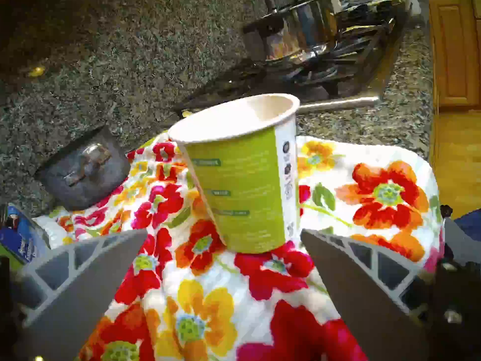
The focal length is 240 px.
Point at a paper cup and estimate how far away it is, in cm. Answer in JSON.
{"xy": [244, 174], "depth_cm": 13.4}
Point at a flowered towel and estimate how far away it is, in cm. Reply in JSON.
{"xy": [215, 315], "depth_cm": 15.0}
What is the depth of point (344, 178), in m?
0.200
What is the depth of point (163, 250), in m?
0.222
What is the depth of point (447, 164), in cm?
111.0
